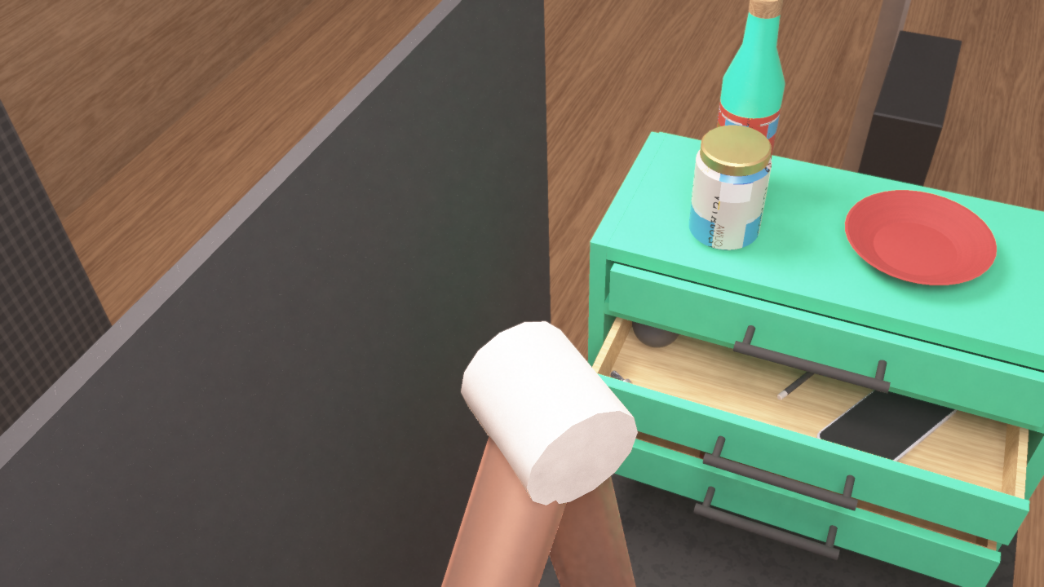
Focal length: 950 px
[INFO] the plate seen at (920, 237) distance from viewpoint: 96.5 cm
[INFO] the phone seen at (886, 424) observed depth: 99.2 cm
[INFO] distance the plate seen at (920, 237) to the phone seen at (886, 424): 19.7 cm
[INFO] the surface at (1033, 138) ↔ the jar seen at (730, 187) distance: 281.1 cm
